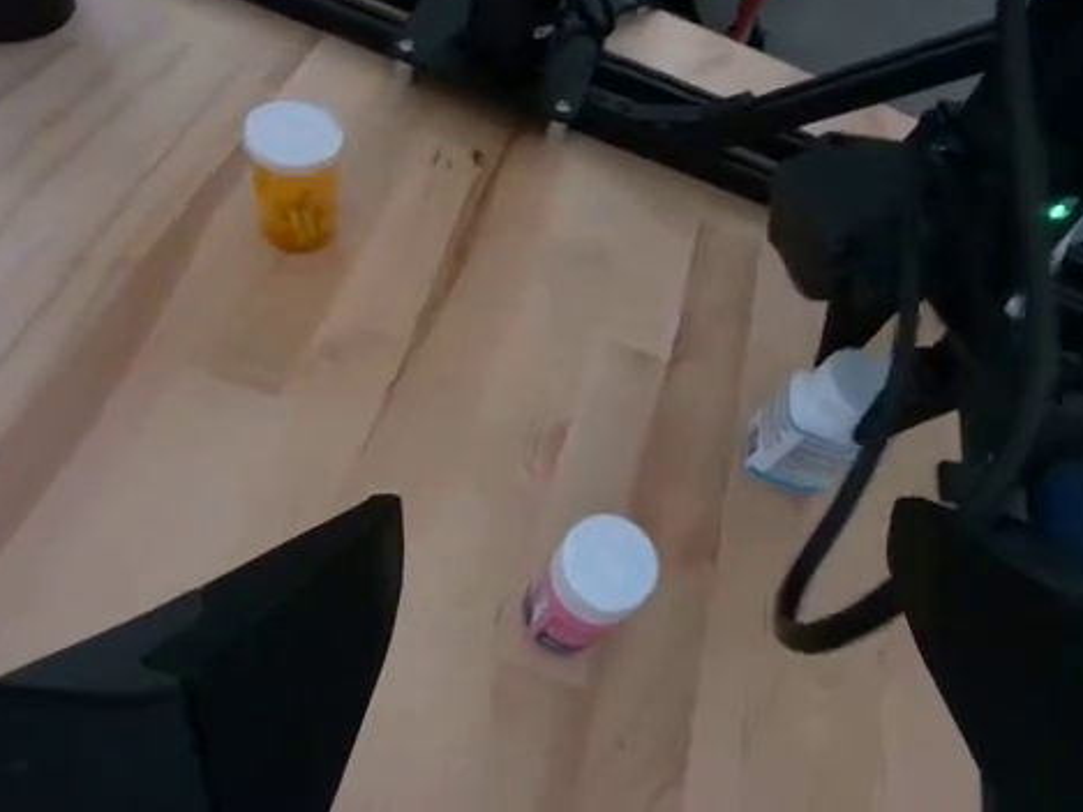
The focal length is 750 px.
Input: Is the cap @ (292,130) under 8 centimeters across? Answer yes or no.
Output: yes
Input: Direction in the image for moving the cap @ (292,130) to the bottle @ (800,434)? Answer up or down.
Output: down
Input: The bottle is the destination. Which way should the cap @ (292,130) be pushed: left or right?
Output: right
